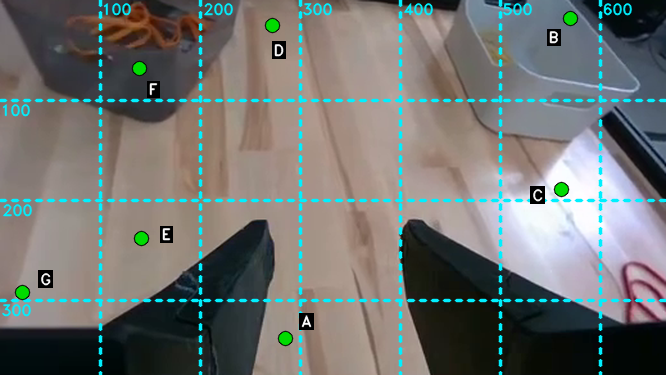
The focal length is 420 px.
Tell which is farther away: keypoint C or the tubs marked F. Keypoint C.
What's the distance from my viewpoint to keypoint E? Approx. 11.2 in.
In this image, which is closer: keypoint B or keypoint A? Keypoint A.
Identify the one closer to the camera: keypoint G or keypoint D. Keypoint G.
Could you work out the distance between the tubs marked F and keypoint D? Approx. 8.8 in.
